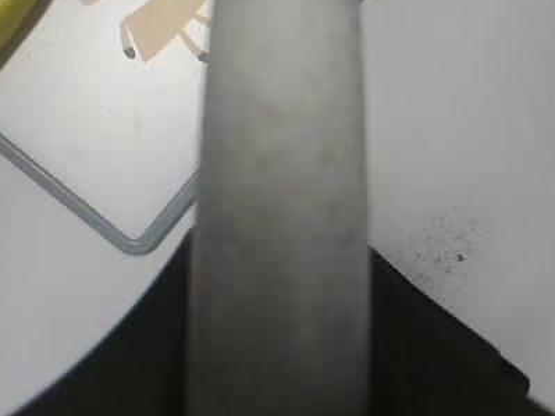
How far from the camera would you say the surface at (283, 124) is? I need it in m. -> 0.077 m
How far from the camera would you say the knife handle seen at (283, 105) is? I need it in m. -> 0.077 m
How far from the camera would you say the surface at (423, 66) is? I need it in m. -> 0.361 m
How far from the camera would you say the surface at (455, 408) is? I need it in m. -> 0.073 m
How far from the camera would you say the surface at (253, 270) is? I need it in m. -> 0.080 m
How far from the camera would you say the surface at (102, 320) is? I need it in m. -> 0.370 m
